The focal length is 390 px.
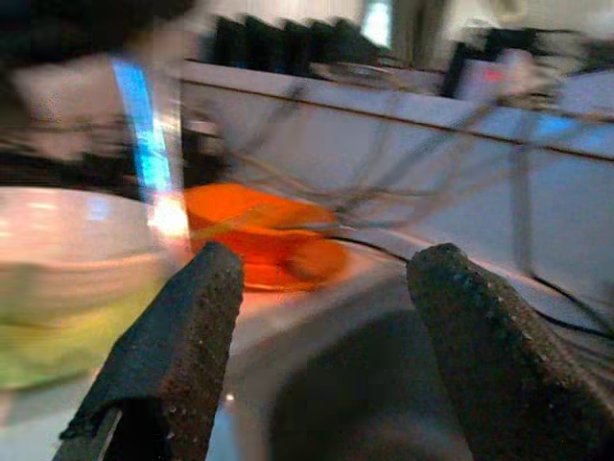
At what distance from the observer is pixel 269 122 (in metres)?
0.689

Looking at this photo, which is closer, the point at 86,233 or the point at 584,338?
the point at 86,233

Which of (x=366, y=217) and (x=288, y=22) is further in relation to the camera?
(x=288, y=22)

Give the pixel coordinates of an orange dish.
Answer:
[259,236]

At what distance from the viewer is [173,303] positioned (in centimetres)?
7.1

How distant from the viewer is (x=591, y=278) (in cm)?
43.0

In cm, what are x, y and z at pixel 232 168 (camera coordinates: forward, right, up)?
(73.4, -13.9, 10.9)

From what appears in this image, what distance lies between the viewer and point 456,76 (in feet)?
1.772

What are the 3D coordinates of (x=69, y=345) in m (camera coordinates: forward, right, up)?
(0.232, -0.143, -0.073)

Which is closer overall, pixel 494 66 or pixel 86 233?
pixel 86 233

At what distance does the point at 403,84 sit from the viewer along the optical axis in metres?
0.526

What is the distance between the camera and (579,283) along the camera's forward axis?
43.8 cm

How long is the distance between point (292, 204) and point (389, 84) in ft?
0.688

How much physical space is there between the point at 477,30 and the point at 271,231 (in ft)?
1.365

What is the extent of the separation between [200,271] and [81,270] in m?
0.163

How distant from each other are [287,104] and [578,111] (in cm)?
41.7

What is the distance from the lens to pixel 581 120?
1.297 ft

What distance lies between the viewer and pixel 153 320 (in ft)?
0.222
